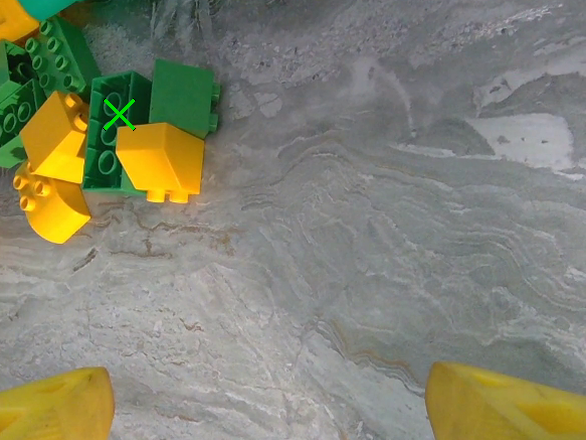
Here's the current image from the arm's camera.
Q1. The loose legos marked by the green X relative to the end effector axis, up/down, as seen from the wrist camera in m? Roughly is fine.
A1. 0.04 metres up

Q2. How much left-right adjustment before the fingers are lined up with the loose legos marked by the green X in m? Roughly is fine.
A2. 0.08 metres left

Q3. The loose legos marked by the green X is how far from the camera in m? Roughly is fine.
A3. about 0.21 metres

